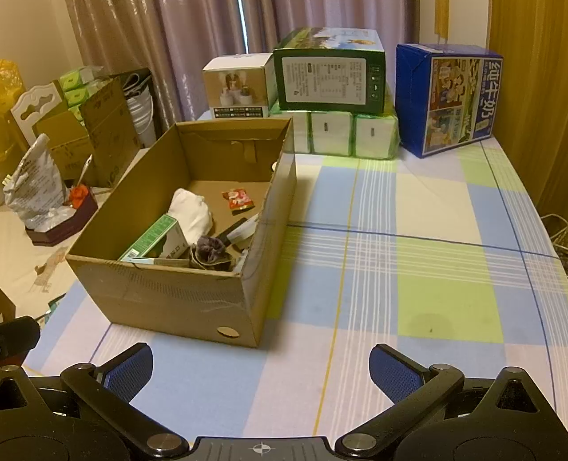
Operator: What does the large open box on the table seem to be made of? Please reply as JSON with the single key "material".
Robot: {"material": "cardboard"}
Operator: Where along the depth axis is the table @ (417, 279), counting from the camera? Tell me briefly.
Robot: 42.5 centimeters, roughly.
Operator: Tell me how far into the scene pixel (524, 145) sits, measured from the camera. Tell me briefly.
Robot: Pixel (524, 145) sits about 74.4 centimeters away.
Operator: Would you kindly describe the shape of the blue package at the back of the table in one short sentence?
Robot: It is a rectangular box shape.
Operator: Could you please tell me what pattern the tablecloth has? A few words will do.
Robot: Plaid with large colored checks
